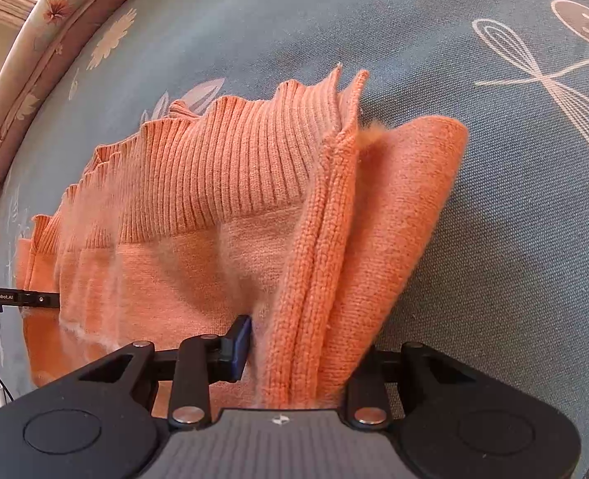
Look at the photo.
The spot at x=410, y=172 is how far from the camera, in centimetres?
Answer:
9 cm or so.
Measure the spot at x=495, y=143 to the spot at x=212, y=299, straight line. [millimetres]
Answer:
Around 161 mm, point to point.
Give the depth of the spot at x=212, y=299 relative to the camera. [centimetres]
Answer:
Depth: 15 cm.
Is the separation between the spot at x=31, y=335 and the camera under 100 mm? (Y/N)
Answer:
N
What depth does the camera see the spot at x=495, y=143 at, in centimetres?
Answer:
The depth is 12 cm.
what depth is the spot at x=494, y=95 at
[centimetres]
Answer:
Estimated at 13 cm.
